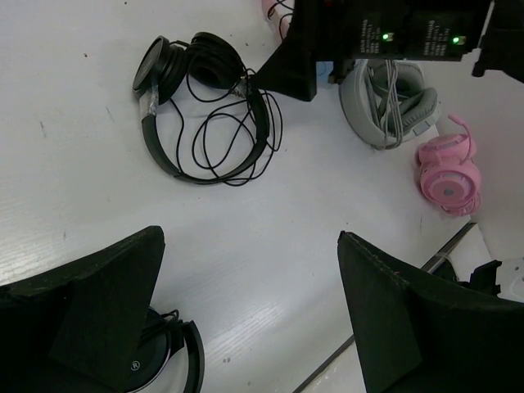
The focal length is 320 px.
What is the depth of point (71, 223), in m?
0.297
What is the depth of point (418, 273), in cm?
9.3
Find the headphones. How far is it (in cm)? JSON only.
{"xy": [450, 179], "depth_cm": 60.2}
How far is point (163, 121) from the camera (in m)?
0.373
